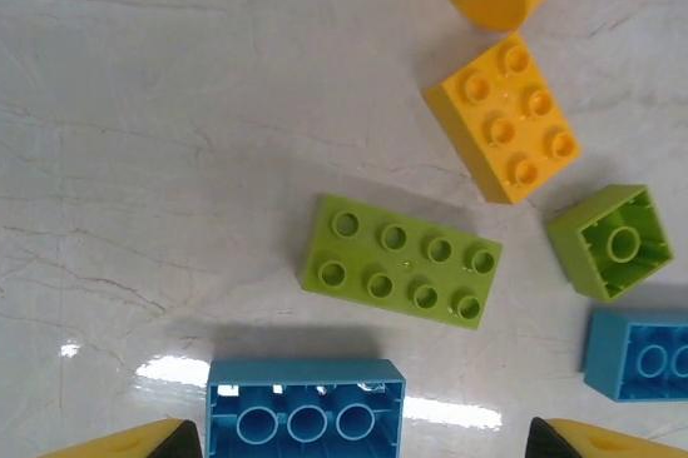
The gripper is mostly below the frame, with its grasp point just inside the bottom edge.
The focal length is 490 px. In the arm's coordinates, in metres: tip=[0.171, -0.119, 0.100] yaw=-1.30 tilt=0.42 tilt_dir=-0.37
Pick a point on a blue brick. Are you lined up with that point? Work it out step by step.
Blue brick: at (306, 414)
Where the gripper would land: (299, 328)
Error right in the picture ≈ 0.000 m
Error up in the picture ≈ -0.026 m
Picture right, in the arm's axes = (cos(yaw), sin(yaw)) = (cos(-1.30), sin(-1.30)) = (0.267, -0.964)
Picture up, in the arm's axes = (-sin(yaw), cos(yaw)) = (0.964, 0.267)
Move = error right * picture right + error up * picture up = 0.000 * (0.267, -0.964) + (-0.026) * (0.964, 0.267) = (-0.025, -0.007) m
Goal = tip + move = (0.171, -0.119) + (-0.025, -0.007) = (0.146, -0.126) m
Distance to move = sqrt((-0.025)^2 + (-0.007)^2) = 0.026 m
Lined up (within 0.02 m)? 0.026 >= 0.02, so no
